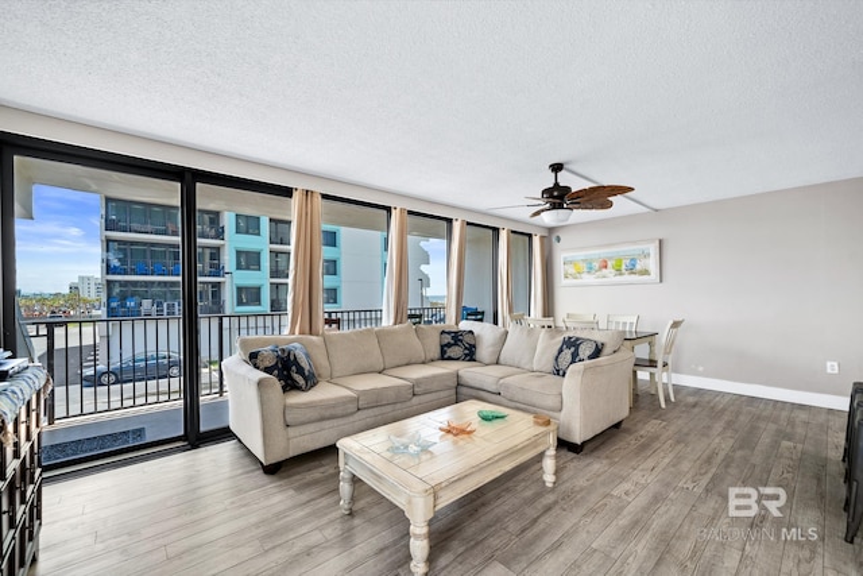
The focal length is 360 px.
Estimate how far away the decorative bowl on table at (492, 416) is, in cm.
245.7
